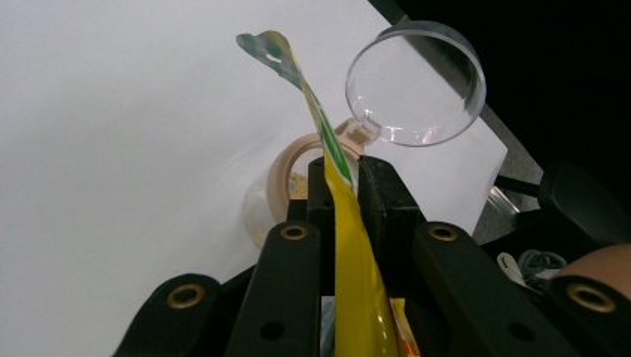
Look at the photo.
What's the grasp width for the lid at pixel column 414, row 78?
7.8 centimetres

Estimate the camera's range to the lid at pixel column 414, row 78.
19.2 centimetres

